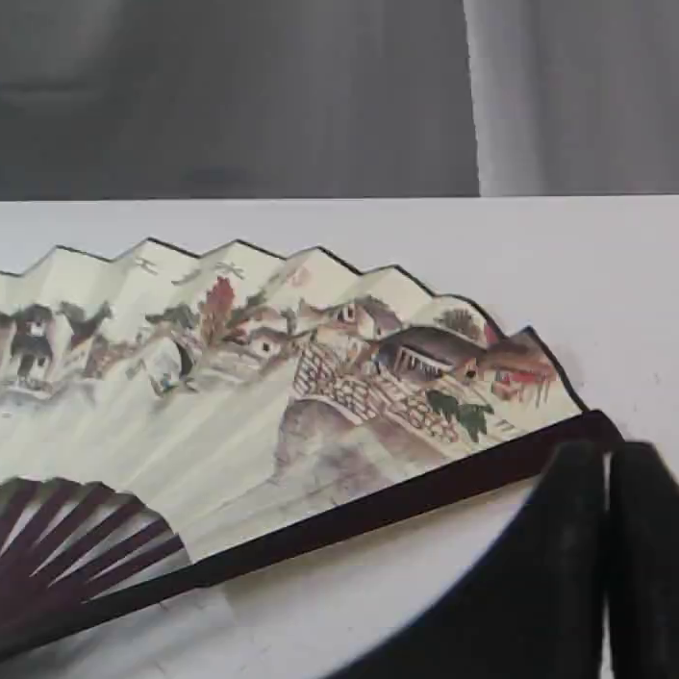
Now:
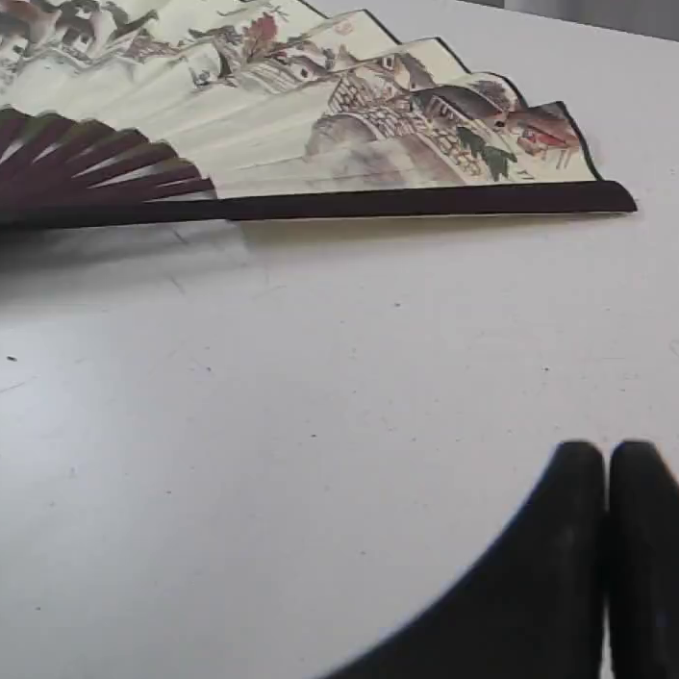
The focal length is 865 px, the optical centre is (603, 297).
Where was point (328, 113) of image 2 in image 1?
[294, 397]
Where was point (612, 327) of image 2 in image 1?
hidden
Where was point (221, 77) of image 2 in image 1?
[182, 377]
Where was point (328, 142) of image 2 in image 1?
[298, 442]
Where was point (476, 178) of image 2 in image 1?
[454, 445]
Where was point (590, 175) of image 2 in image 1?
[574, 405]
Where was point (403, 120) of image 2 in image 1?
[371, 388]
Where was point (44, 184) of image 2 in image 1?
[14, 585]
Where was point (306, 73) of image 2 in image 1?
[267, 346]
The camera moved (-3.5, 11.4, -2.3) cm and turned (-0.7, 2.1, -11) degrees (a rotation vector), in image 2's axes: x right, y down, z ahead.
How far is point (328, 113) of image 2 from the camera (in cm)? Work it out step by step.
Same point in image 1: (294, 397)
Lens distortion: small
Without the rotation = (294, 397) rotated by (0.7, -2.1, 11) degrees = (246, 323)
Parallax in y = 323 - 113 = 210 px
Pixels from centre = 323 - 297 = 26 px
Depth = (focal length * move down - pixels from centre * move ahead) / parallax = (865 * 11.4 - 26 * (-2.3)) / 210 = (9861 - (-59.8)) / 210 = 9920.8 / 210 = 47.2 cm
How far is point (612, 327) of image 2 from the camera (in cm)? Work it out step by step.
Same point in image 1: hidden, so can't triangulate
Depth by eye: about 39.1 cm
